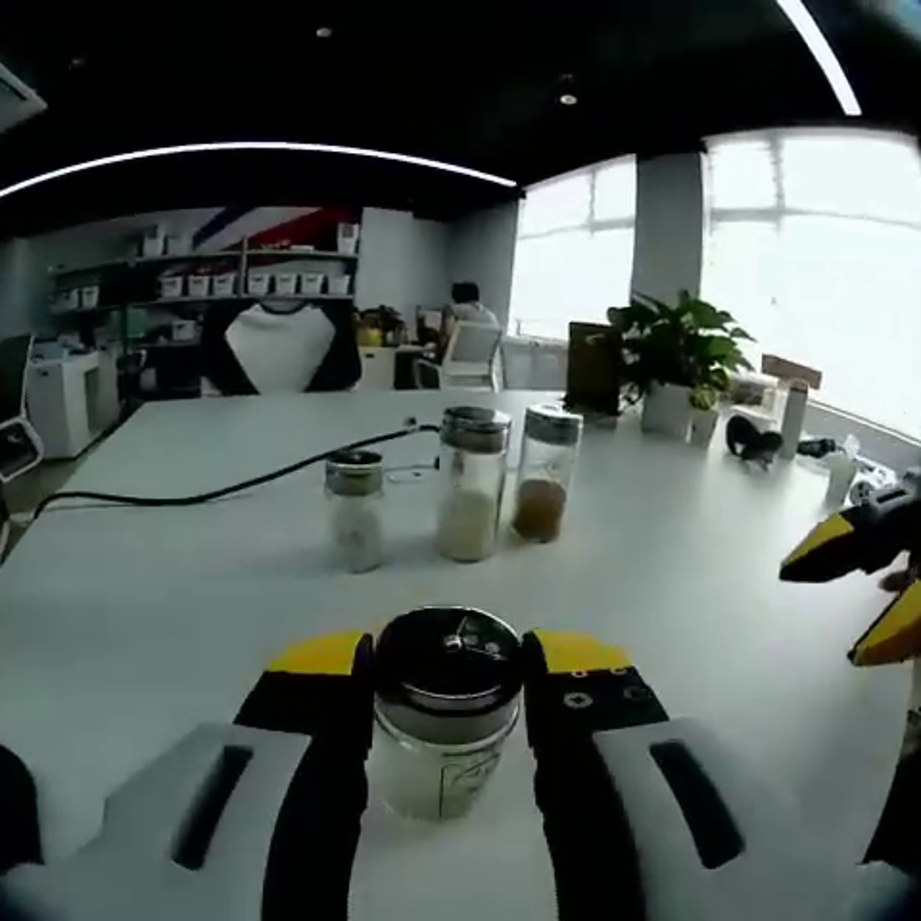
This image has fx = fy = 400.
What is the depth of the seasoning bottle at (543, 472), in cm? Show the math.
Physical size ≈ 4.9 cm
Edge pixels: (520, 469), (571, 476)
Size in the image = √((571 − 520)² + (476 − 469)²) = 51 px
Distance = focal length × physical size ÷ size in the image = 400 × 4.9 ÷ 51 = 38.4 cm
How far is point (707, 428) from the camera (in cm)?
84.4
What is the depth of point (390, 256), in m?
4.765
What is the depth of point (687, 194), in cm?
206.3
